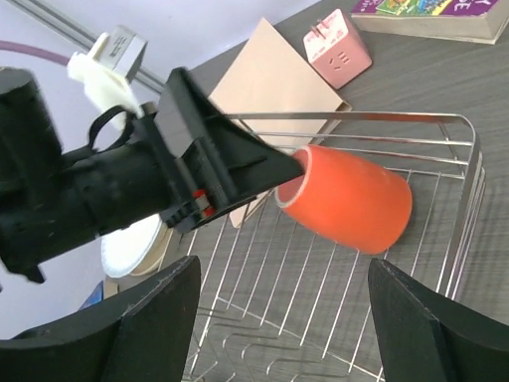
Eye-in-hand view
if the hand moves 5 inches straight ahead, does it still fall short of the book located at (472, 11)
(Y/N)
Y

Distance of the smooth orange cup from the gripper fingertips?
7.0 inches

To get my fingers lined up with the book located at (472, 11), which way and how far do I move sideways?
7.2 inches to the right

